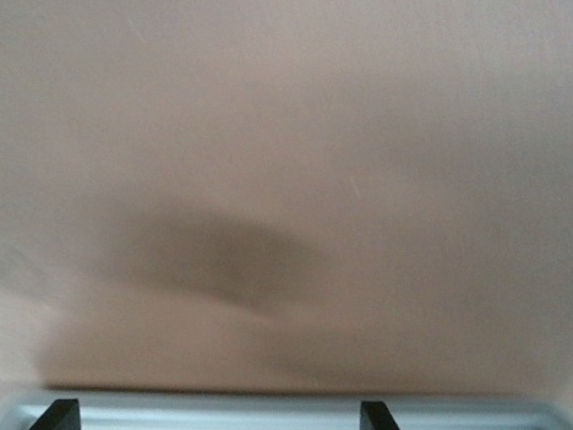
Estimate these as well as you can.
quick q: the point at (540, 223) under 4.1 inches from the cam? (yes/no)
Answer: No
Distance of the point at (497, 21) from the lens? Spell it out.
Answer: Six inches
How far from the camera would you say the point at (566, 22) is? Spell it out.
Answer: Six inches
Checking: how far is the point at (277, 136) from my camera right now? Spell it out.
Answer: Seven inches
